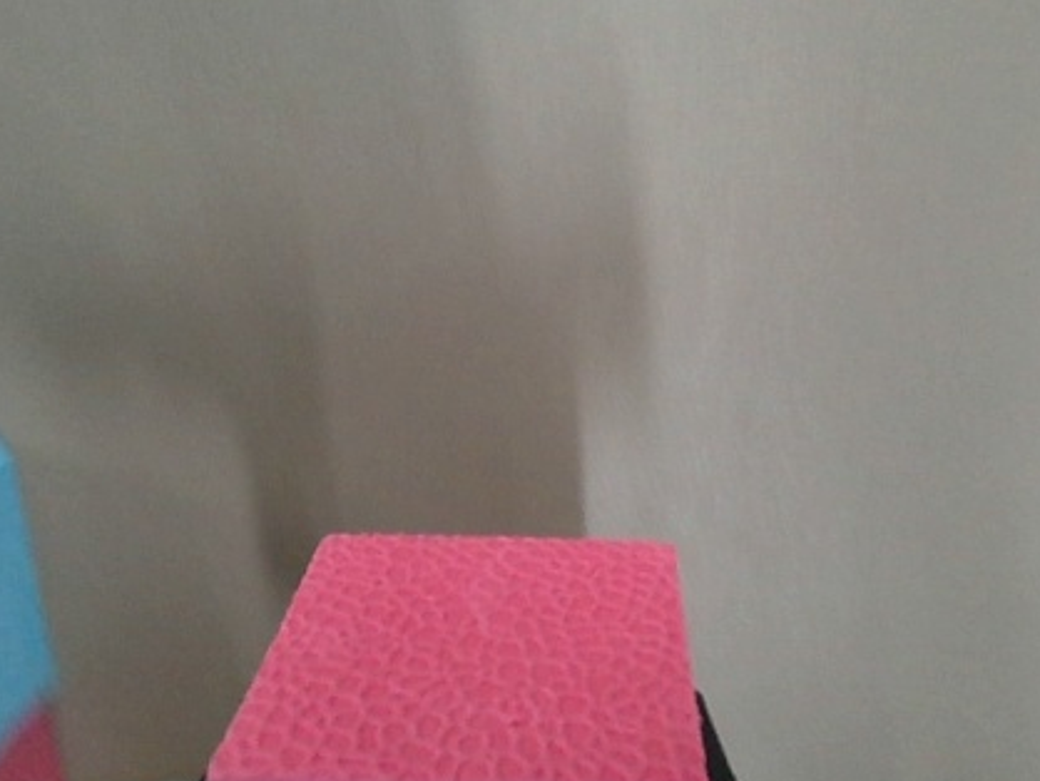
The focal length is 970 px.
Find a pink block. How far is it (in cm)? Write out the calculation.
Location: (456, 779)
Opposite edges: (210, 763), (702, 763)
Size in pixels = 702 - 210 = 492 px
Real size ≈ 5.8 cm
Distance from the camera = focal length · real size / size in pixels = 970 · 5.8 / 492 = 11.4 cm
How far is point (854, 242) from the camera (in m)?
0.212
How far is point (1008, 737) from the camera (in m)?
0.244
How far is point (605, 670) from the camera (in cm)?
12.7
